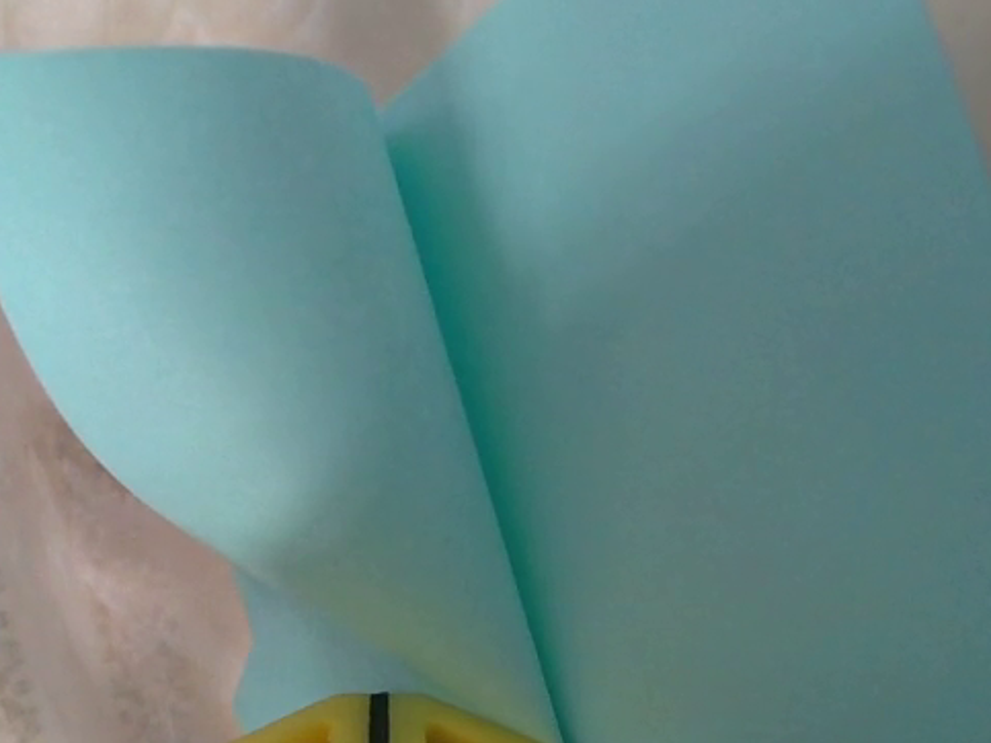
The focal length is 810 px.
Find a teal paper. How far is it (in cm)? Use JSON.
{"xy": [185, 212], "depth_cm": 5.8}
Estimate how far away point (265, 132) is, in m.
0.059
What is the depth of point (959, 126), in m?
0.045
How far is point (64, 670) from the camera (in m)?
0.200
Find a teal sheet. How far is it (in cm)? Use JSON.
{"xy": [719, 257], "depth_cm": 5.7}
